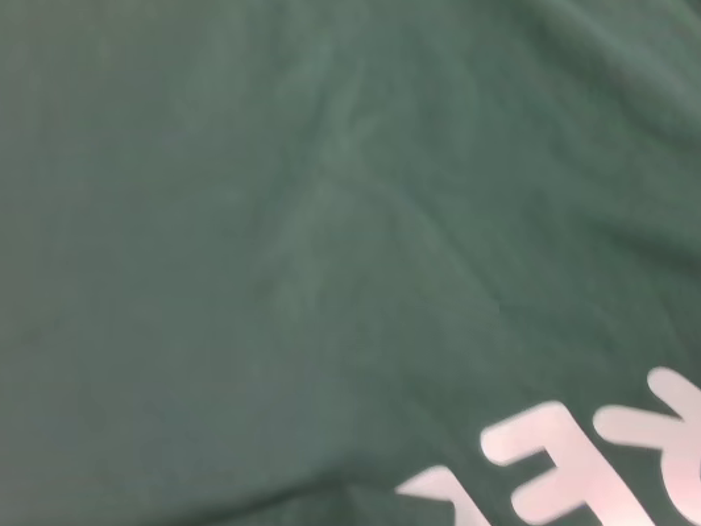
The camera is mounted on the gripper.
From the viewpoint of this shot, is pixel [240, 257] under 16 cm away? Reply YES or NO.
NO
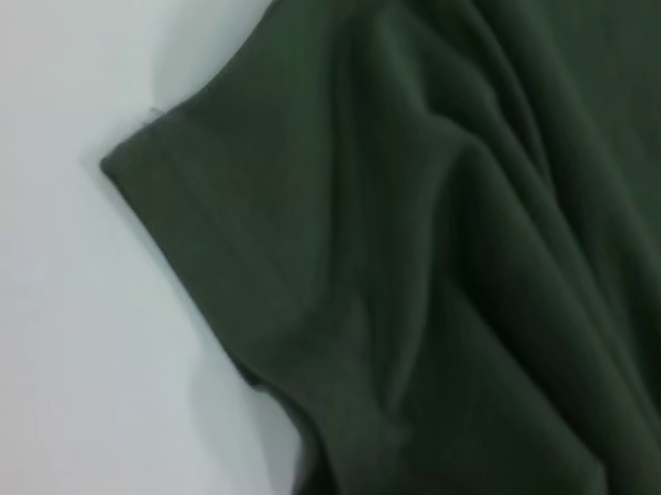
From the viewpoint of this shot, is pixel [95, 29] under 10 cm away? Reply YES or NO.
NO
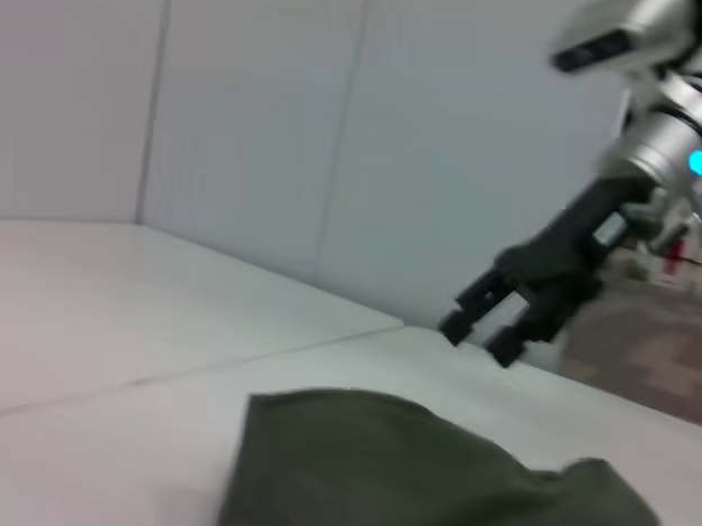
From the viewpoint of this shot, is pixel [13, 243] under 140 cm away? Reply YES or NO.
YES
